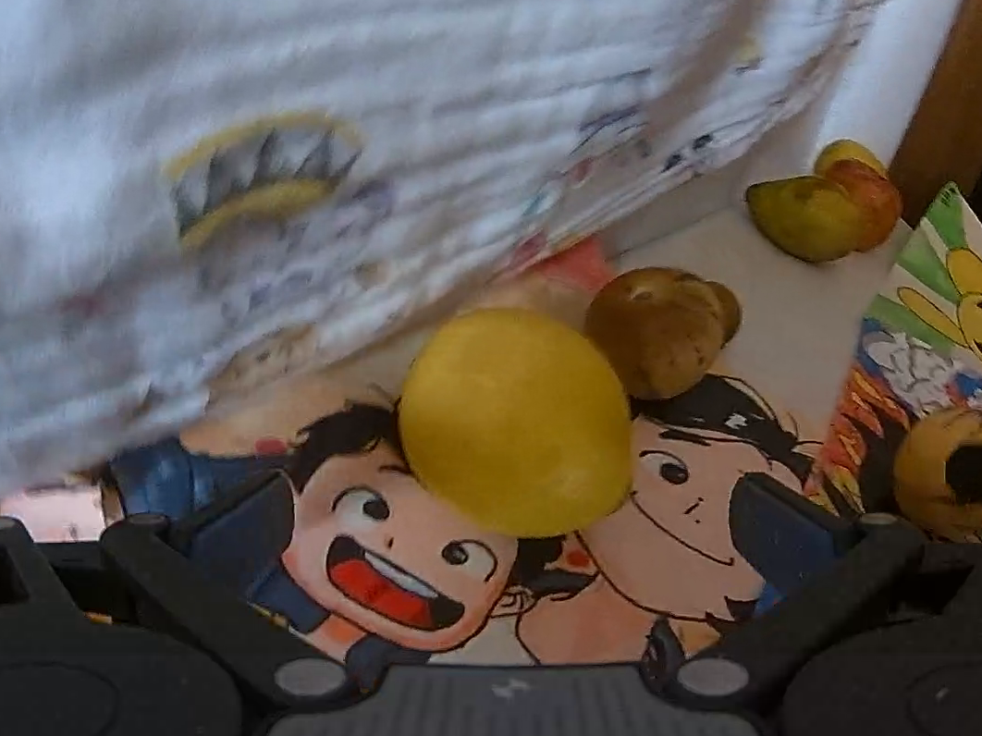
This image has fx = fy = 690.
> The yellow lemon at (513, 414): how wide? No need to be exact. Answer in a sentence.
The yellow lemon at (513, 414) has a width of 0.05 m.
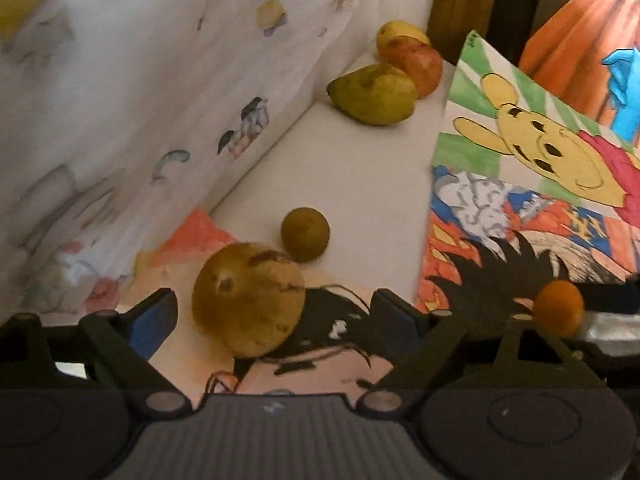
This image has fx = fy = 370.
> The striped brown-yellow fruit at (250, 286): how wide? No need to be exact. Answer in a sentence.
The striped brown-yellow fruit at (250, 286) has a width of 0.04 m.
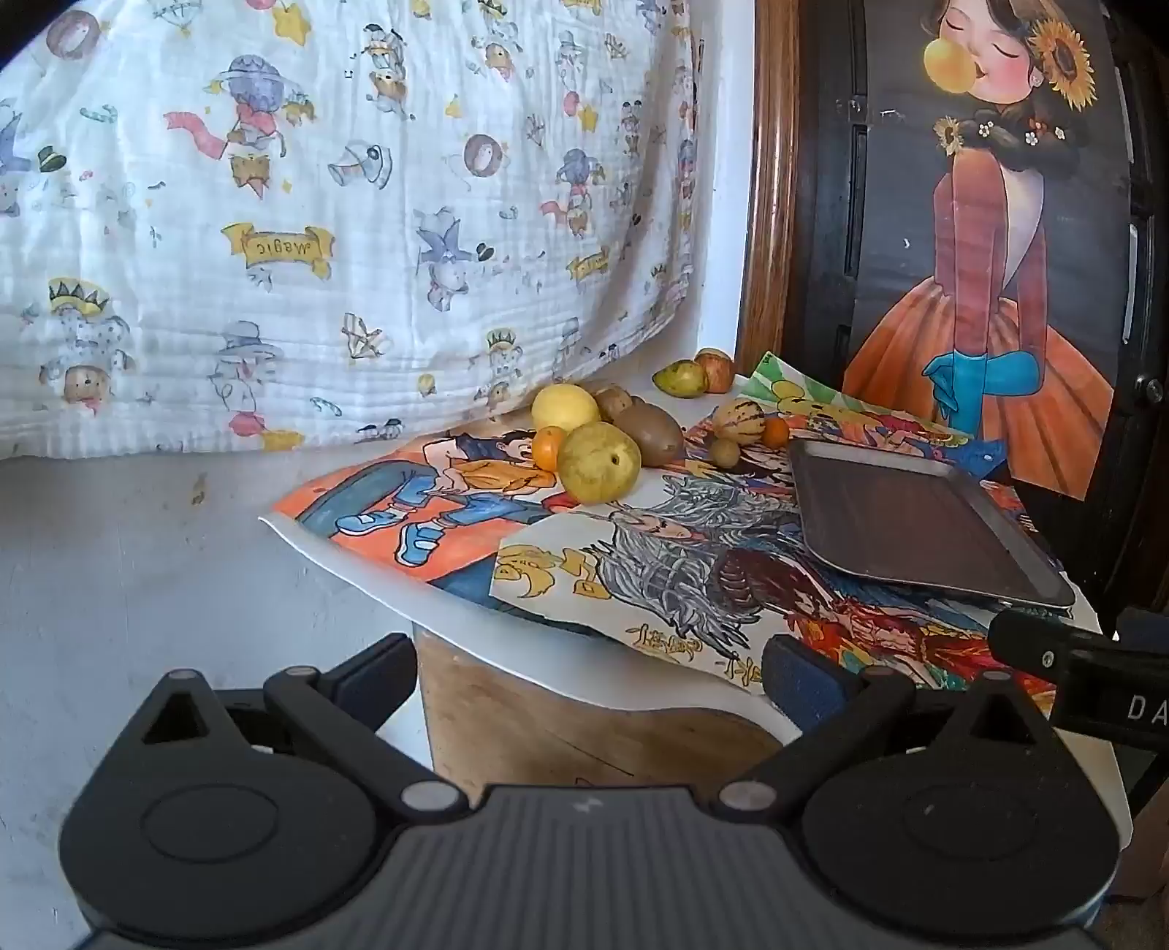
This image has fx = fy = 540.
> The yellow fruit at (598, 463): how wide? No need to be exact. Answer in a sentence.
The yellow fruit at (598, 463) has a width of 0.05 m.
